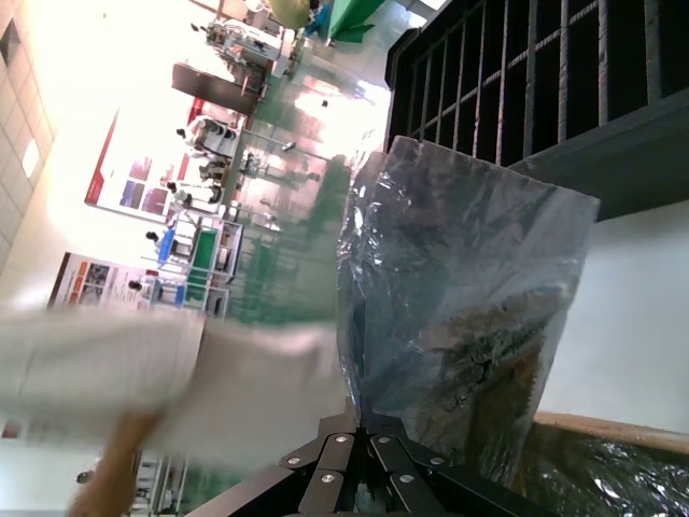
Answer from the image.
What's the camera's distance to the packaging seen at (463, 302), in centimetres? Approx. 17.5 cm.
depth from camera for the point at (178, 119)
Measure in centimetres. Approx. 709.1 cm.
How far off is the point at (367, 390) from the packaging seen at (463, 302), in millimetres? Approx. 53 mm.
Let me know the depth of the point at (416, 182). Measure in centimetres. Approx. 18.0 cm.
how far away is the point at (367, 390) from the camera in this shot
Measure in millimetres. Approx. 163 mm.
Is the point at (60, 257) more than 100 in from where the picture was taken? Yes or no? Yes.
